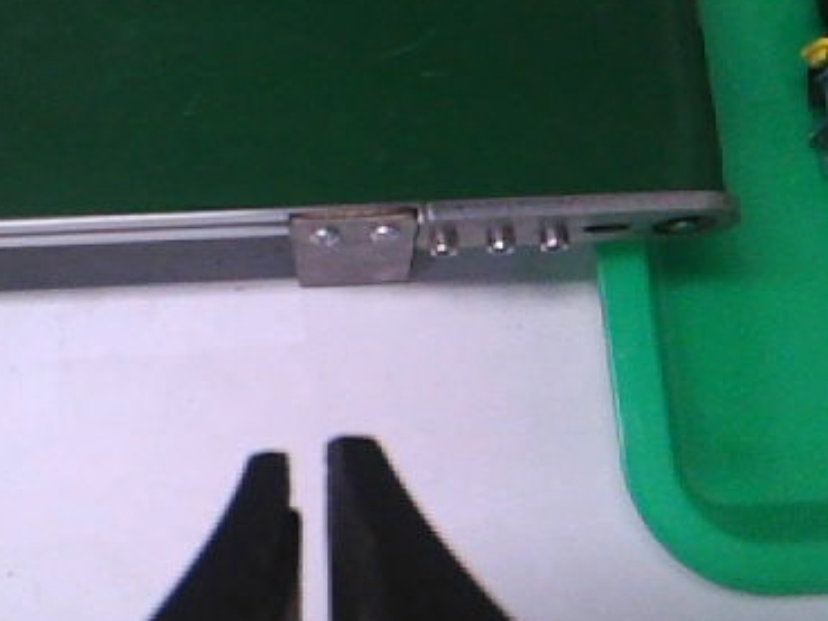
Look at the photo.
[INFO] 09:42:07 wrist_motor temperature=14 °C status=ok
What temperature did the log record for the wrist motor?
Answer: The log recorded a wrist motor temperature of 14 °C.
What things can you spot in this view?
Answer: Gripper fingers, dark green belt, metal rail with bolts, green tray, white surface
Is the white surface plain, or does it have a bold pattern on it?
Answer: Plain, no bold pattern
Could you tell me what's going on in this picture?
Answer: A dark gripper points over a white surface towards a metal-edged, dark green conveyor-like belt, with a bright green tray on the right.
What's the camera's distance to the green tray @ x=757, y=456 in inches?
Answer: ~12.5 in
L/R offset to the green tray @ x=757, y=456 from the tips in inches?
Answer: right: 5.0 in
